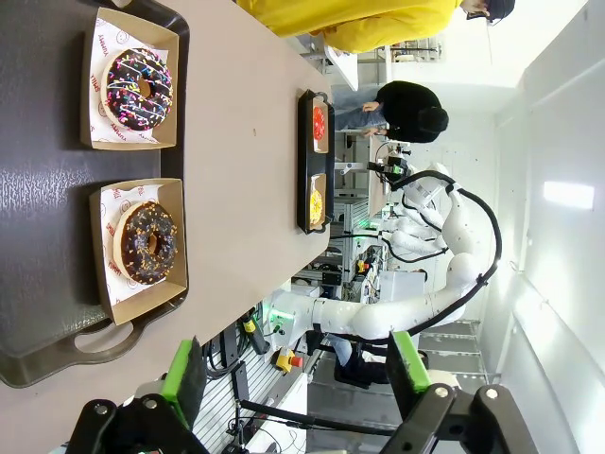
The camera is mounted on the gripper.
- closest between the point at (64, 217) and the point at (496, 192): point at (64, 217)
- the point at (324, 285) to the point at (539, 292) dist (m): 2.04
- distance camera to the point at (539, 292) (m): 2.62
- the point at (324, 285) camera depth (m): 2.73
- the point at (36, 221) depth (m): 0.25
